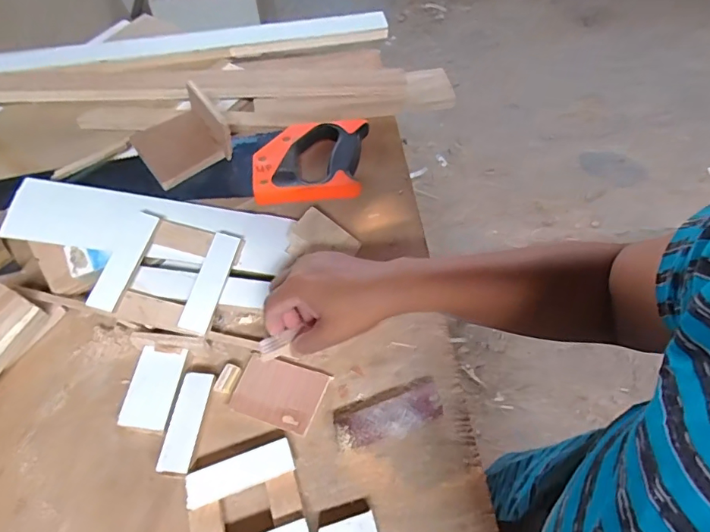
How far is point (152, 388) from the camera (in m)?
0.436
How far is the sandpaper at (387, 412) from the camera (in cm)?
43.2
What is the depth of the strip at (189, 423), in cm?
42.4
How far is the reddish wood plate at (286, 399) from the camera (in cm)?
45.1
